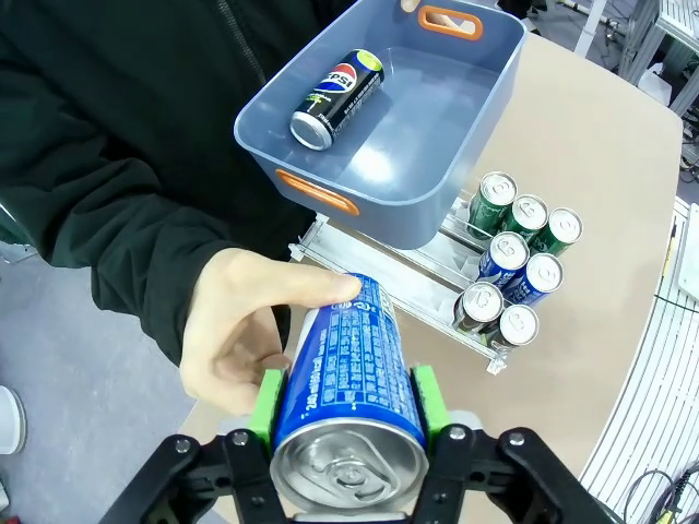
Find the distance between the point at 482,129 and the camera. In m, please. Tell me briefly. -> That's 0.310 m.
Find the distance between the point at 553,280 and the camera. In m, please. Tell me briefly. -> That's 0.451 m.
Find the distance between the point at 497,278 and the camera. In m, please. Tell me briefly. -> That's 0.506 m.
Find the distance between the point at 339,347 and the camera. In m, please. Tell me briefly. -> That's 0.137 m.
Find the distance between the point at 169,50 and the camera. In m, please. Tell me briefly. -> That's 0.346 m.
Find the distance between the point at 133,374 and the camera. In m, please. Tell me briefly. -> That's 1.514 m.
I'd like the distance from the camera to the point at 530,457. In m, please. Tell me briefly. -> 0.086 m, roughly.
Not the pixel distance, the real one: how far is the point at 530,457 from the point at 497,278, in m? Tell me briefly. -> It's about 0.447 m.
